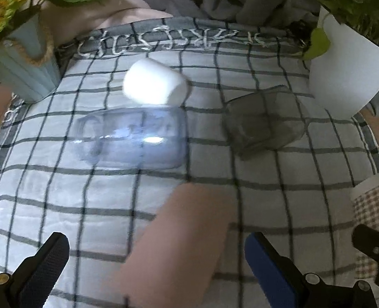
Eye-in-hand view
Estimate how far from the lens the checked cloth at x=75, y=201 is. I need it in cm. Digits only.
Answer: 23.0
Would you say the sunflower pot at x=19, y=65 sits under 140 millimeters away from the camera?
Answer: No
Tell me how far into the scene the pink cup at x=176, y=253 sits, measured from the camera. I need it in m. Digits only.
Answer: 0.145
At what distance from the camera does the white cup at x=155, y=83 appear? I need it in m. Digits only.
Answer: 0.252
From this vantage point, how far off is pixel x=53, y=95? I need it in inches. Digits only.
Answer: 13.3
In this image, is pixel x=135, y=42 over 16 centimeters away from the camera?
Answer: Yes
